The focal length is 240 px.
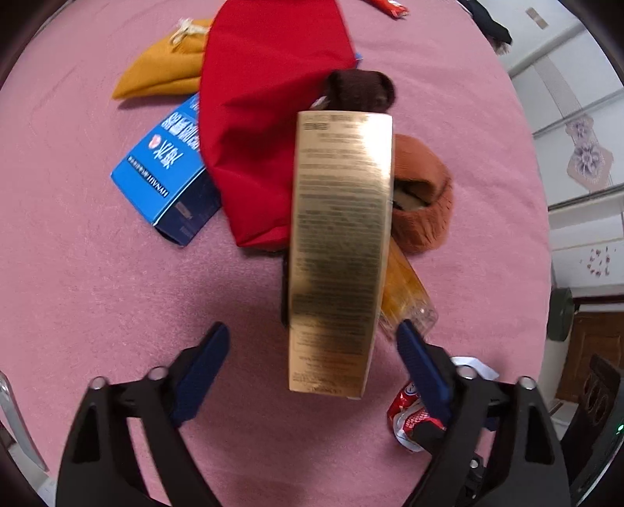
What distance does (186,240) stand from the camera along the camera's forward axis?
0.117 meters

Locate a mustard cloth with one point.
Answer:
[164, 66]

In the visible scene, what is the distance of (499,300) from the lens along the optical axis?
0.178 meters

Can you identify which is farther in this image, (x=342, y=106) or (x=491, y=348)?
(x=491, y=348)

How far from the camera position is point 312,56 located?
87mm

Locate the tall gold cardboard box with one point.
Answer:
(339,250)

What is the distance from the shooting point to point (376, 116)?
0.076 m

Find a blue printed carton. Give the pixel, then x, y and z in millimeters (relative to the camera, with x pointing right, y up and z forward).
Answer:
[168,172], at (-61, 38, 83)

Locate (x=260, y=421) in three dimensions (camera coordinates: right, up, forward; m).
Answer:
(-0.033, -0.098, 0.123)

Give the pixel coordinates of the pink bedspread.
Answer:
(98, 273)

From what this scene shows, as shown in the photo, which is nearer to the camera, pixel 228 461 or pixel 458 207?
pixel 228 461

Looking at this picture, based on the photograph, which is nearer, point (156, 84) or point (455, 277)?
point (156, 84)

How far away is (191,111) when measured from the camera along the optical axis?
88mm

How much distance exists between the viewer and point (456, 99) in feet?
0.631

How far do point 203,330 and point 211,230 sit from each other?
0.184ft

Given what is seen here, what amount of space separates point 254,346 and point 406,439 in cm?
12.7

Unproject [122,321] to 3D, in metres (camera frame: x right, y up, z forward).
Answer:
(-0.115, -0.036, 0.109)

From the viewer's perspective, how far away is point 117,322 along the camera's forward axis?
108 mm

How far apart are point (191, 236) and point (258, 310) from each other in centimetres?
5.6

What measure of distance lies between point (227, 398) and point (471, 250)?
21.1cm

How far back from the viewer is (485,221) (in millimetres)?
180
